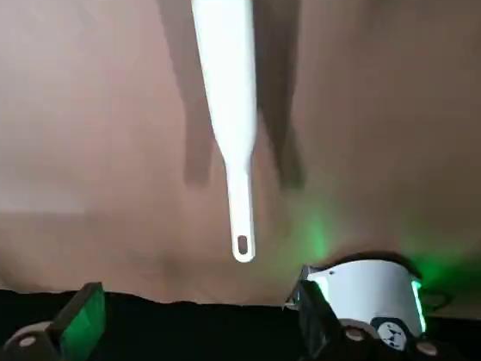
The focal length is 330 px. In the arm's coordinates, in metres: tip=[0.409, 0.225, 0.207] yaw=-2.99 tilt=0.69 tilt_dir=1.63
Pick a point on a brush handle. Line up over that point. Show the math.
Brush handle: pixel (240, 194)
Spot straight below the gripper: (225, 99)
Offset right in the image: about 0.015 m
Offset up in the image: about -0.098 m
Image right, in the arm's axes = (cos(yaw), sin(yaw)) = (cos(-2.99), sin(-2.99)) = (-0.989, -0.151)
Image up, in the arm's axes = (-sin(yaw), cos(yaw)) = (0.151, -0.989)
Move = offset right * image right + offset up * image up = 0.015 * (-0.989, -0.151) + (-0.098) * (0.151, -0.989) = (-0.030, 0.095) m
Goal = tip + move = (0.409, 0.225) + (-0.030, 0.095) = (0.379, 0.320) m
Length of the move = sqrt((-0.030)^2 + 0.095^2) = 0.100 m
Lined up before the move (within 0.02 m)? 0.100 >= 0.02, so no
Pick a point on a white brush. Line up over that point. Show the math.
White brush: pixel (223, 0)
Spot straight below the gripper: (225, 99)
Offset right in the image: about -0.001 m
Offset up in the image: about 0.073 m
Image right, in the arm's axes = (cos(yaw), sin(yaw)) = (cos(-2.99), sin(-2.99)) = (-0.989, -0.151)
Image up, in the arm's axes = (-sin(yaw), cos(yaw)) = (0.151, -0.989)
Move = offset right * image right + offset up * image up = -0.001 * (-0.989, -0.151) + 0.073 * (0.151, -0.989) = (0.012, -0.072) m
Goal = tip + move = (0.409, 0.225) + (0.012, -0.072) = (0.421, 0.153) m
Length of the move = sqrt(0.012^2 + (-0.072)^2) = 0.073 m
Lined up before the move (within 0.02 m)? 0.073 >= 0.02, so no
